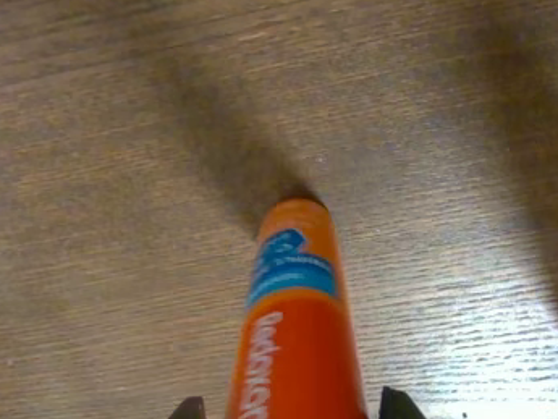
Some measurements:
Prompt: distance camera the spot at (2, 248)
In centimetres, please.
Response: 19 centimeters.

Prompt: What is the direct line distance between the spot at (26, 264) and the spot at (154, 364)? In centimetres, please.
Response: 6 centimeters.

Prompt: Need depth of the spot at (123, 274) from the camera. In centimetres, please.
Response: 20 centimeters.

Prompt: Checking: how far is the spot at (249, 251) from my camera right now? In centimetres, please.
Response: 19 centimeters.

Prompt: How far away from the viewer does the spot at (154, 364) sit? In centimetres, please.
Response: 21 centimeters.

Prompt: What's the distance to the spot at (54, 28) from the camera position? In centimetres, please.
Response: 17 centimeters.

Prompt: What's the range from the camera to the spot at (377, 97)? In centimetres, please.
Response: 18 centimeters.

